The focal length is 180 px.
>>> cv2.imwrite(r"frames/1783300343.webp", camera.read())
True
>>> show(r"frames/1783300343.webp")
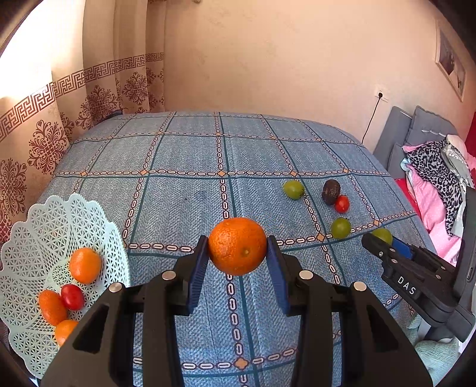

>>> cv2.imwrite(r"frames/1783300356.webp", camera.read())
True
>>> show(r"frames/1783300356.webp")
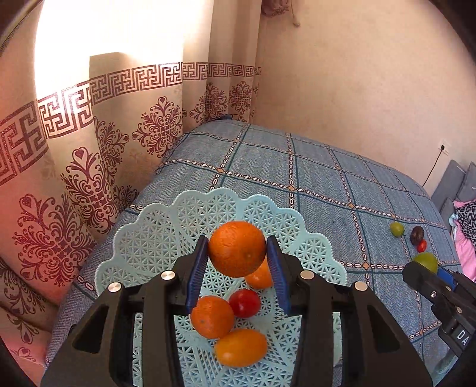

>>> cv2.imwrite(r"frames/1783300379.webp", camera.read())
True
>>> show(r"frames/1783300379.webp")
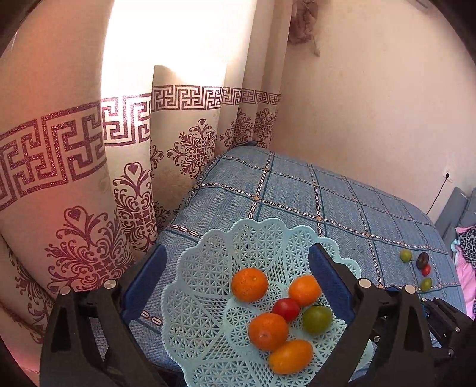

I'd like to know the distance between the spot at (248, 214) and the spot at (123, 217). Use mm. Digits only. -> 195
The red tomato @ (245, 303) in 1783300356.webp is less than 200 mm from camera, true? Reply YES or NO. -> YES
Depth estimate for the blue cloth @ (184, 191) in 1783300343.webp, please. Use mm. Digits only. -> 257
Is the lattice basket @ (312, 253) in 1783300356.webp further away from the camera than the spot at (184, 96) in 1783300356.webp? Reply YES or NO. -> NO
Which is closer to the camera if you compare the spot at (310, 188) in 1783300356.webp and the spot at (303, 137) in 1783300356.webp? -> spot at (310, 188) in 1783300356.webp
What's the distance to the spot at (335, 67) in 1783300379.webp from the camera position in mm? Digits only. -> 790
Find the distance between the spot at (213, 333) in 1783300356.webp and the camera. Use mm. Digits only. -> 115
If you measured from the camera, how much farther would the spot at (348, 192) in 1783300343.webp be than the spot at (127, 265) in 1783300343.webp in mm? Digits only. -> 179
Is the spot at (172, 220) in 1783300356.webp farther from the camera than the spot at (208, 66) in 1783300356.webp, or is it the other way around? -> spot at (208, 66) in 1783300356.webp
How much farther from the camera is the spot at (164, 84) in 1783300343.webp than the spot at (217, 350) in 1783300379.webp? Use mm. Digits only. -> 775
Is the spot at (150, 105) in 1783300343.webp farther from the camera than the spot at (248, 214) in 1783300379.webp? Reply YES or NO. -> YES
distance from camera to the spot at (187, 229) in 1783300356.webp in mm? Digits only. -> 194
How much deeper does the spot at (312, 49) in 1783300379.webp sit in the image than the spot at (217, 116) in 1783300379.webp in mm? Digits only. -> 389
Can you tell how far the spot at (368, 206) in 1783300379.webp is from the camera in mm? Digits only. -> 401
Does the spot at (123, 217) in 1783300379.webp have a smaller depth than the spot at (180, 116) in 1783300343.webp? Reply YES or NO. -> YES
